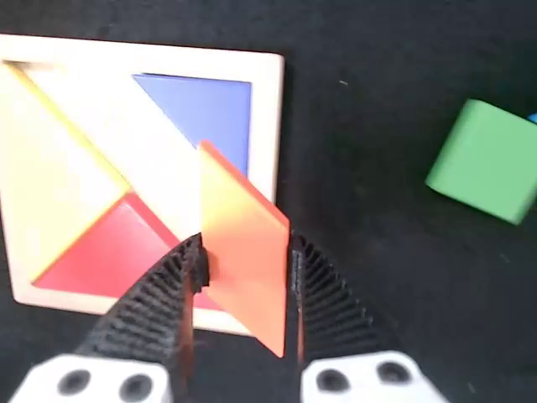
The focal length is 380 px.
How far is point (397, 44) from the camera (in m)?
0.144
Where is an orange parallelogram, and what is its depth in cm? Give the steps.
Location: (242, 243)
Endpoints: (206, 250), (288, 247)
Span in the image = √((288 − 206)² + (250 − 247)²) = 82 px
True span ≈ 2.8 cm
Distance from the camera = focal length × true span / span in the image = 380 × 2.8 / 82 = 13.0 cm
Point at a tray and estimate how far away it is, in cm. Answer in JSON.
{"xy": [268, 127], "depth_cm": 14.9}
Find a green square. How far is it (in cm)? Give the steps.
Location: (487, 160)
Endpoints: (473, 206), (512, 114)
Span in the image = √((512 − 473)² + (206 − 114)²) = 100 px
True span ≈ 3.6 cm
Distance from the camera = focal length × true span / span in the image = 380 × 3.6 / 100 = 13.7 cm
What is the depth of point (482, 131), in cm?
13.9
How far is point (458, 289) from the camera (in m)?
0.166
